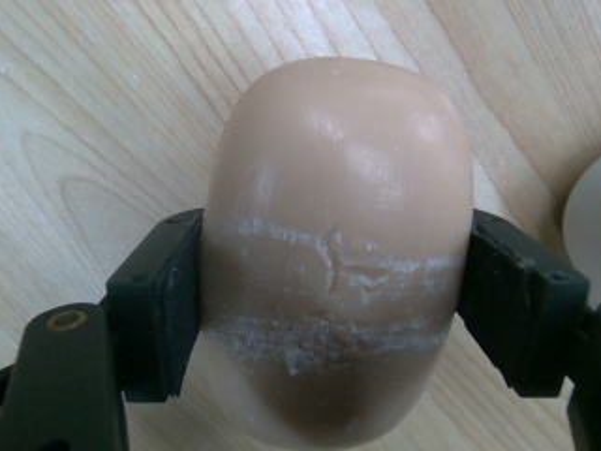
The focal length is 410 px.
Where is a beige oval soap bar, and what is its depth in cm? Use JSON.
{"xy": [339, 245], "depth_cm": 7.4}
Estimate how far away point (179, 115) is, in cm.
11.5
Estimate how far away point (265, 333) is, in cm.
7.9
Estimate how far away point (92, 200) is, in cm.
11.7
